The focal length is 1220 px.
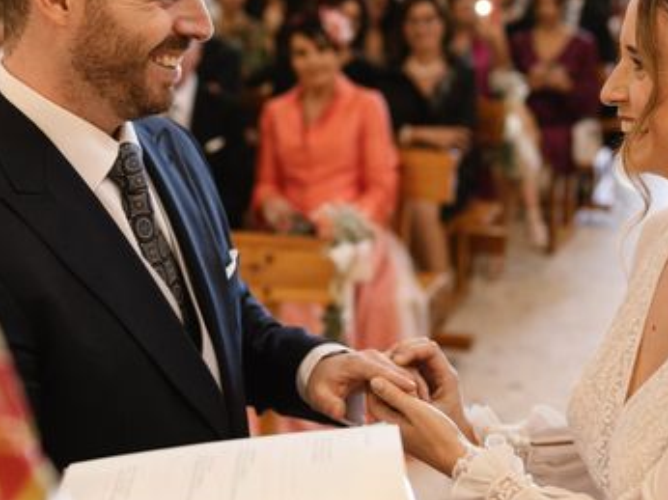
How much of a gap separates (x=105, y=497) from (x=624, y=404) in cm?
108

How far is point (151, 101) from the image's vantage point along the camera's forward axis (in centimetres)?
193

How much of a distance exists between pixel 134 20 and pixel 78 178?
10.4 inches

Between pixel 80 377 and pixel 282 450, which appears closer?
pixel 282 450

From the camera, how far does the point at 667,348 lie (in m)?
2.03

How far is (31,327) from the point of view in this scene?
1.73m

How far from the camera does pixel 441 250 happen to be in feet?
21.9

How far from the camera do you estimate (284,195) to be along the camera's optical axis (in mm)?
6097

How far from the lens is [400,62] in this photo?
777 cm

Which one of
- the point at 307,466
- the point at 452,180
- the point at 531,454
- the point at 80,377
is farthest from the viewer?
the point at 452,180

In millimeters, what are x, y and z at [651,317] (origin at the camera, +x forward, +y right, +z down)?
(2118, 557, 119)

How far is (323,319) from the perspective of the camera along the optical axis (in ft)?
16.1

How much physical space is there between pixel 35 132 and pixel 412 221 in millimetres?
4923

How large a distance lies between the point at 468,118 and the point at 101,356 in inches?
232

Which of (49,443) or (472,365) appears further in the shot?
(472,365)

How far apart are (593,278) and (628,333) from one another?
222 inches

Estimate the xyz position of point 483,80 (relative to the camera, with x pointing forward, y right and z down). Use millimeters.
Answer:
(8323, 1030, -1169)

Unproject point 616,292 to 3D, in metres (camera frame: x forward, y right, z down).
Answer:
(7.36, 1.72, 0.26)

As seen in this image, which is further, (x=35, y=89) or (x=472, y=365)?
(x=472, y=365)

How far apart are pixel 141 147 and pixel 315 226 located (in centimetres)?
367

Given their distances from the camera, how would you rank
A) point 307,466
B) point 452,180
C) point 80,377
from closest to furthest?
point 307,466 → point 80,377 → point 452,180

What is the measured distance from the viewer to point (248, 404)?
7.14 ft

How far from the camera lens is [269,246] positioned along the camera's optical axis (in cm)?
486
